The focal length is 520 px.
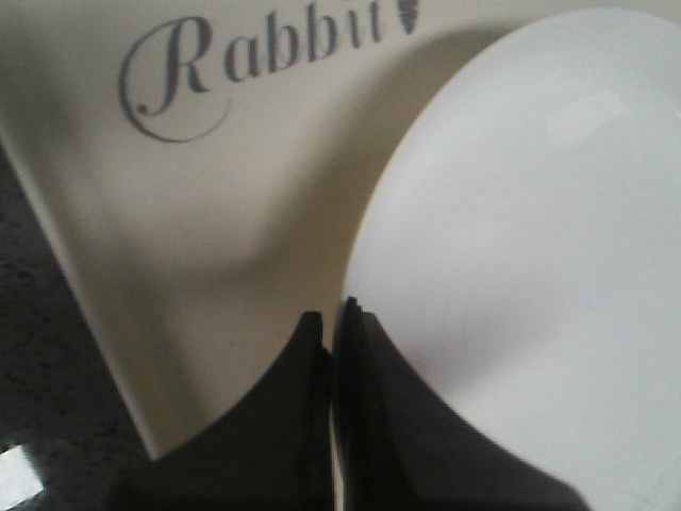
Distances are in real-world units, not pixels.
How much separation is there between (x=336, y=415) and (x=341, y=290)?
0.045 metres

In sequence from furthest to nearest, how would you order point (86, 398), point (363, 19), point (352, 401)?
point (363, 19) > point (86, 398) > point (352, 401)

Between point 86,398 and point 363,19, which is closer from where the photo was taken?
point 86,398

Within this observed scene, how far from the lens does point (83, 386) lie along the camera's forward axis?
13.4cm

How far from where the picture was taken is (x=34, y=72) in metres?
0.132

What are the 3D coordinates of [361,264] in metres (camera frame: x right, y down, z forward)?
(0.006, 0.009, 0.150)

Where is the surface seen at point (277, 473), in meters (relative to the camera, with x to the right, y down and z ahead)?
(-0.007, 0.027, 0.059)

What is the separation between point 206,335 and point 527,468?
0.097m

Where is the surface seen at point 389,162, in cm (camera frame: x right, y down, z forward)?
(1.4, -2.0, 15.1)

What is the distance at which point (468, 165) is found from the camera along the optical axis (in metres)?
0.161

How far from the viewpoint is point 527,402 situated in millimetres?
175

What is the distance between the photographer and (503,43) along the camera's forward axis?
15.3 cm

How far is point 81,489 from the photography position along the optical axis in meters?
0.132

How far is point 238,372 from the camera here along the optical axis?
144 millimetres

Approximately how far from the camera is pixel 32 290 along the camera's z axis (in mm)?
131

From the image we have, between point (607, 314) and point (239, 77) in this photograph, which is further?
point (607, 314)

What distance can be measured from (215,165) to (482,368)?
0.104m

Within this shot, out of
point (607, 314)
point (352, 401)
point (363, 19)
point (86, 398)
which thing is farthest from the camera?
point (607, 314)

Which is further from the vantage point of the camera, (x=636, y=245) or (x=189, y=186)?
(x=636, y=245)

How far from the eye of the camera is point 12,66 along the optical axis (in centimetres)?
12.9

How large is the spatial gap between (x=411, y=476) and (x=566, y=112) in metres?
0.144

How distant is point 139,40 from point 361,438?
0.387 ft

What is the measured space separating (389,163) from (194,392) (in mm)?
83
